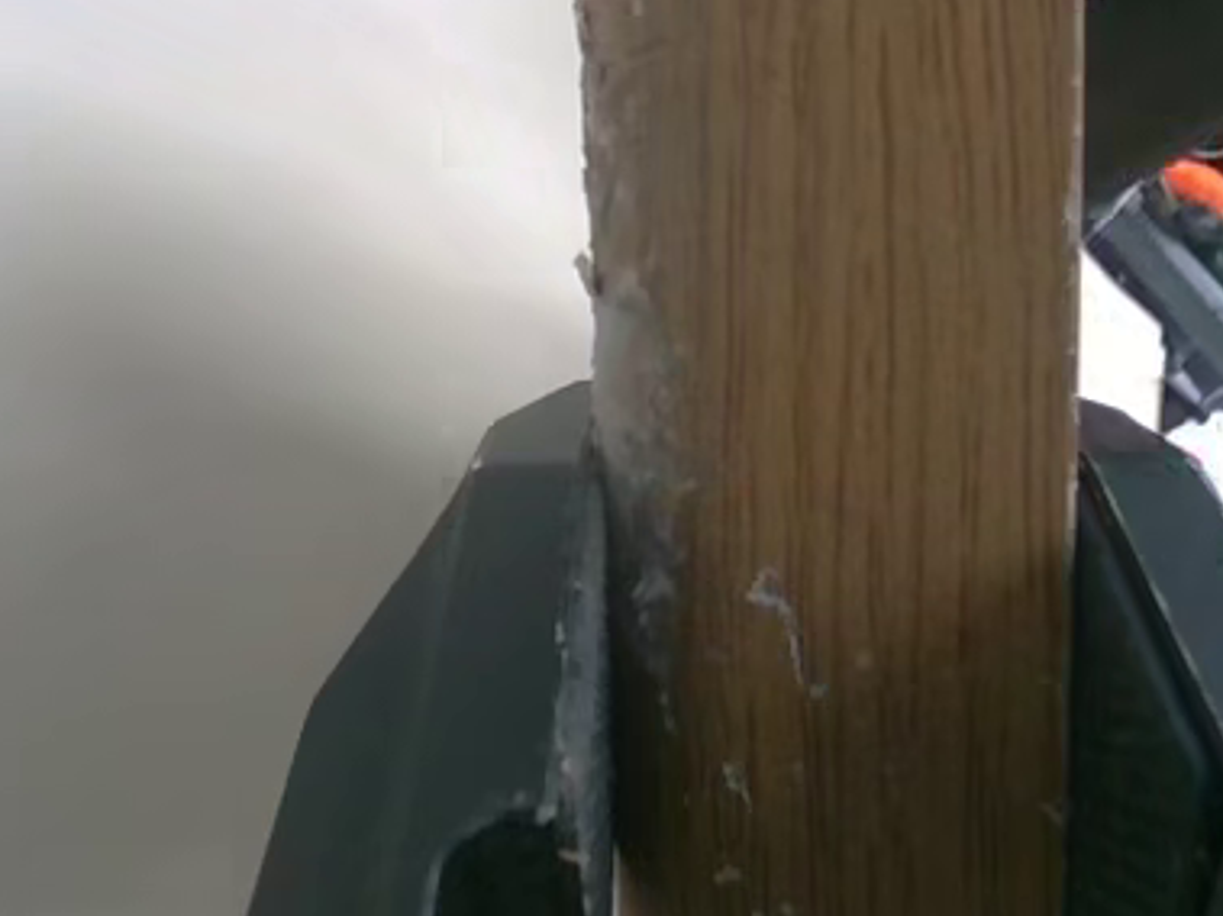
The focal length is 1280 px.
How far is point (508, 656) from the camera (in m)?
0.062
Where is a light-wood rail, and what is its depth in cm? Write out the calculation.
Pixel: (834, 353)
Edge pixels: (595, 322), (1076, 322)
Span in pixels = 1076 - 595 = 481 px
Real span ≈ 2.6 cm
Depth = focal length × real span / span in pixels = 1280 × 2.6 / 481 = 6.9 cm
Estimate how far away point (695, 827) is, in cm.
7.0
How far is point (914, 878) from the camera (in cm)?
6.9
